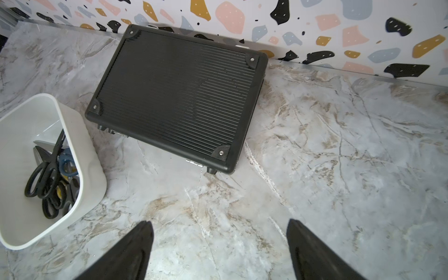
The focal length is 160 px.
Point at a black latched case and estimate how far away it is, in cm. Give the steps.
Position in the image: (176, 94)
Edge pixels: (158, 147), (194, 37)
Size in pixels = √((194 - 158)² + (147 - 37)²) = 116 px
Physical size ≈ 20.1 cm
Distance = focal length × physical size / size in pixels = 160 × 20.1 / 116 = 27.7 cm
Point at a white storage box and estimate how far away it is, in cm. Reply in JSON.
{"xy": [36, 120], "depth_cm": 34.5}
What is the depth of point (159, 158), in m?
0.32
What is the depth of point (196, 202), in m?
0.29
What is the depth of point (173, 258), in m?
0.28
